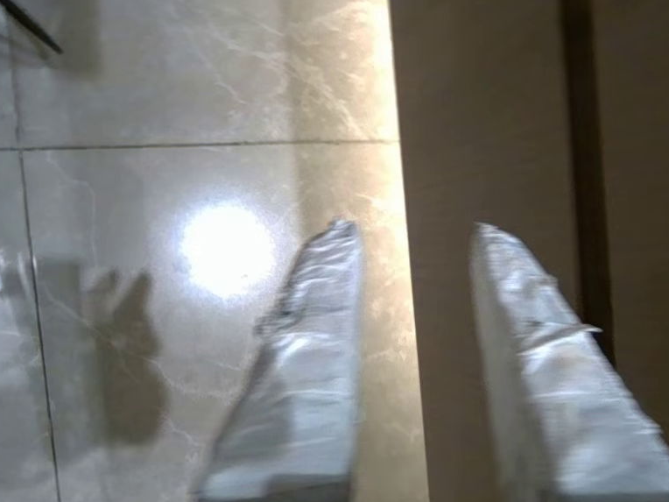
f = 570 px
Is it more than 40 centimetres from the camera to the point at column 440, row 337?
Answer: yes
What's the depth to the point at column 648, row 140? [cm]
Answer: I'd say 29.5 centimetres.
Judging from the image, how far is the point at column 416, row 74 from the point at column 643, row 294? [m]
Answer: Estimated: 0.347 metres.
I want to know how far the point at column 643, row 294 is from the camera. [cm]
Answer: It's about 30.7 centimetres away.
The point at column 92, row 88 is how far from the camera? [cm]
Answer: The depth is 74.2 centimetres.
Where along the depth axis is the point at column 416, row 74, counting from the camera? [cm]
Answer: The camera is 57.3 centimetres from the point at column 416, row 74.
